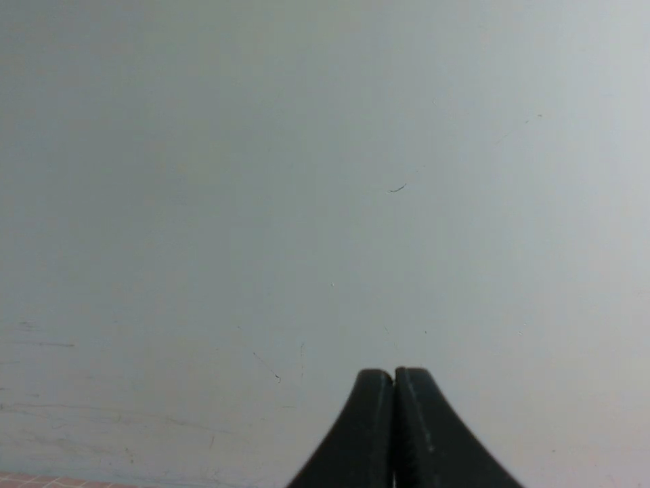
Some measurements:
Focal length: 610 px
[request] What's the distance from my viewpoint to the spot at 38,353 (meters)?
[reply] Looks like 0.727 m.
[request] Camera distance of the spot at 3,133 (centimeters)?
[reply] It's about 68.0 cm away.
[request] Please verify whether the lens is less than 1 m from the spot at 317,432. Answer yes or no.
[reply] Yes
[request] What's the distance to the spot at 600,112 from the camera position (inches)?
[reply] 23.5 in or so.
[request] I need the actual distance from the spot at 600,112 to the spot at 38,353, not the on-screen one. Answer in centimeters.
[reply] About 66.3 cm.
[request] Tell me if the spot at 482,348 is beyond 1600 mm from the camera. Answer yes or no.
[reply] No
